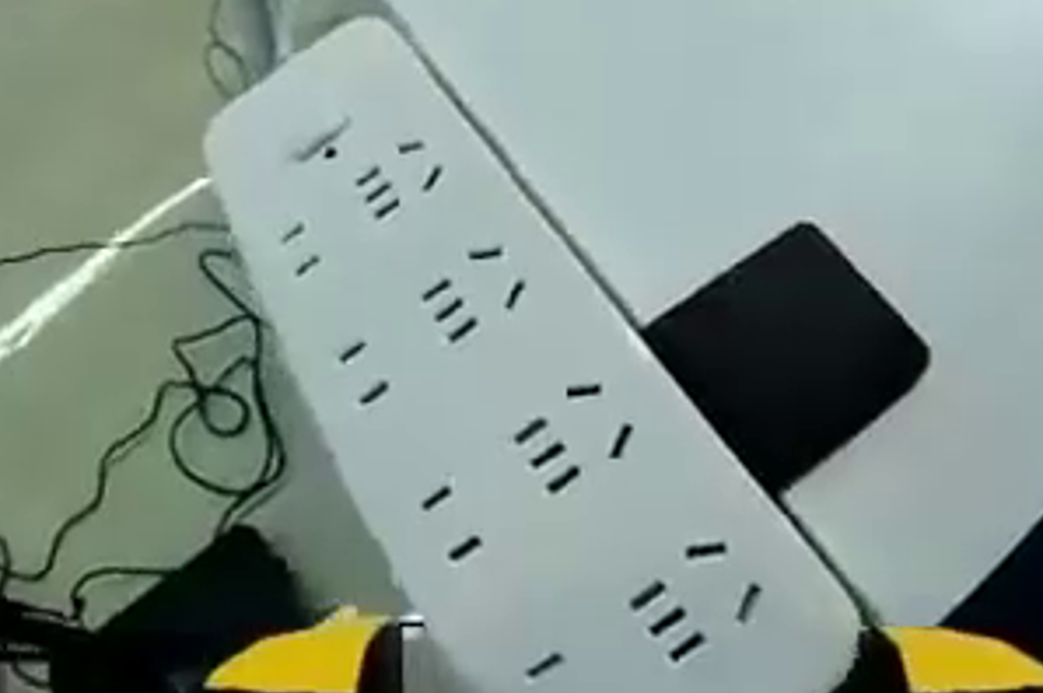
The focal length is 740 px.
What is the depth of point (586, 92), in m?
0.214
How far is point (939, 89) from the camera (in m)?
0.211
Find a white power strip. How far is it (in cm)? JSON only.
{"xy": [631, 614], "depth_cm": 13.3}
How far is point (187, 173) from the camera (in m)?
1.207
